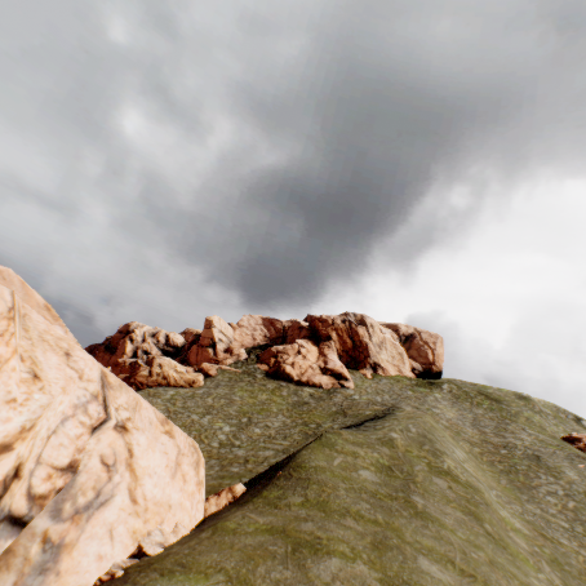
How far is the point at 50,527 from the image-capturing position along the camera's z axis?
10.9 meters

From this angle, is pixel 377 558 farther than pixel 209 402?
No

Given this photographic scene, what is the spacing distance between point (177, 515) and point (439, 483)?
13984 mm

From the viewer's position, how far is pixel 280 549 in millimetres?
12526

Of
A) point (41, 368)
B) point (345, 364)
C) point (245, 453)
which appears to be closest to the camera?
point (41, 368)

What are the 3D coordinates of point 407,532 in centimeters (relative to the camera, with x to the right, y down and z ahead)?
(446, 941, 1514)

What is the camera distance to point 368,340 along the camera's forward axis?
6782 cm

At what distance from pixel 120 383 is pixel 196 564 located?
699cm

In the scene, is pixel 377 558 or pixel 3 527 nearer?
pixel 3 527

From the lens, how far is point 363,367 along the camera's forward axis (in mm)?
65309

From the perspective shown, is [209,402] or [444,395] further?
[444,395]

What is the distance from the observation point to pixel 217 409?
4386 cm

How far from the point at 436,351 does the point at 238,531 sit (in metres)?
65.4

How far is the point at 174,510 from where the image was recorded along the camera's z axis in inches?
627

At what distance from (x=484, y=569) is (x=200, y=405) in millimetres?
34432

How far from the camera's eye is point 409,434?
27.6 m

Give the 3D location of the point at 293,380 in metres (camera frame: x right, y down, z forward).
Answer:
(0.22, 12.79, 57.41)

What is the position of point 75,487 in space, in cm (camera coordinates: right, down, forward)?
(-637, 581, 1190)

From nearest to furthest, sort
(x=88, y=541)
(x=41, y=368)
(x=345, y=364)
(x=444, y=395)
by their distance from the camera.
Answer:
(x=41, y=368)
(x=88, y=541)
(x=444, y=395)
(x=345, y=364)

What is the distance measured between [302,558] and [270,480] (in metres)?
7.44

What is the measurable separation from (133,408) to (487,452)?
3530 cm

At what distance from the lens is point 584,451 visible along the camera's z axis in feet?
147

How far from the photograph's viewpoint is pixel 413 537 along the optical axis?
1490 cm
